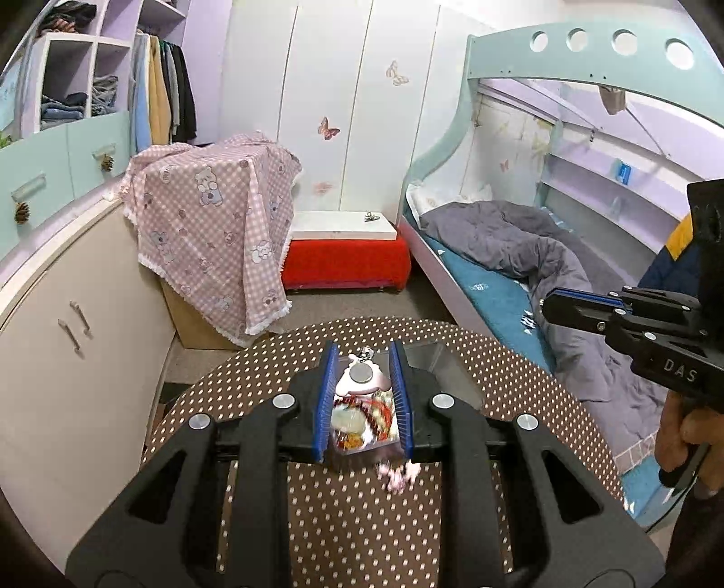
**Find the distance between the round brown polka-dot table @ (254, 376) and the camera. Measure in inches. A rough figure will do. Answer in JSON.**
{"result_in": 11}

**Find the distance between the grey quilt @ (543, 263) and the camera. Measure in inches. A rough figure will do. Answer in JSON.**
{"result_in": 38}

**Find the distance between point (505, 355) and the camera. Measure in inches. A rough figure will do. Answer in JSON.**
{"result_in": 14}

